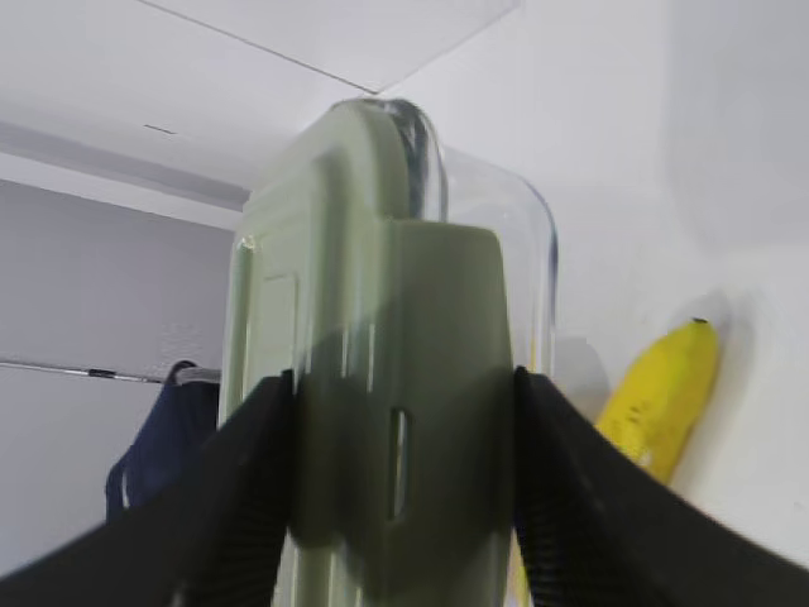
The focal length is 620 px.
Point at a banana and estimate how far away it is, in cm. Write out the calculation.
Pixel: (650, 416)
Opposite edges: (627, 373), (701, 410)
Size in pixels = √((701 - 627)² + (410 - 373)²) = 83 px
Actual size ≈ 3.8 cm
Depth = focal length · actual size / size in pixels = 620 · 3.8 / 83 = 28.4 cm
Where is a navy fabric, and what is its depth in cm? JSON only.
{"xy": [181, 423], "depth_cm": 39.2}
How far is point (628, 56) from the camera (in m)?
0.387
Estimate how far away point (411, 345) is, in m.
0.102
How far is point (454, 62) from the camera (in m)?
0.576
